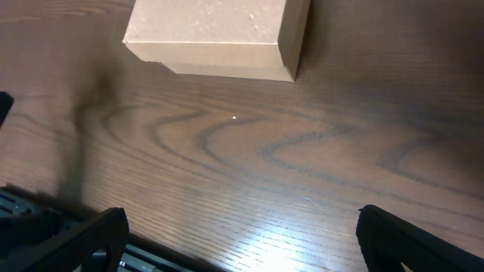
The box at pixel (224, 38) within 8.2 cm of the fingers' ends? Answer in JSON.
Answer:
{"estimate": false}
